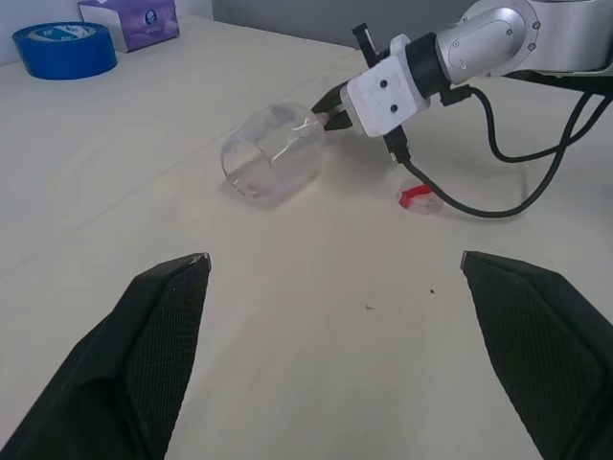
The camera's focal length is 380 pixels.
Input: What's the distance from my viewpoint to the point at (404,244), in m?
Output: Maybe 0.276 meters.
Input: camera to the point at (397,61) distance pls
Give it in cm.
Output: Somewhere near 27.4 centimeters.
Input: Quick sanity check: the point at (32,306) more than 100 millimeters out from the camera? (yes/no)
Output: yes
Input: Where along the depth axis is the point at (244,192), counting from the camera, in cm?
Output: It's 31.9 centimeters away.
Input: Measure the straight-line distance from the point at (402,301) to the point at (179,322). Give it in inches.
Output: Estimated: 7.1 inches.
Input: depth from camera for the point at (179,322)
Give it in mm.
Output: It's 79 millimeters away.
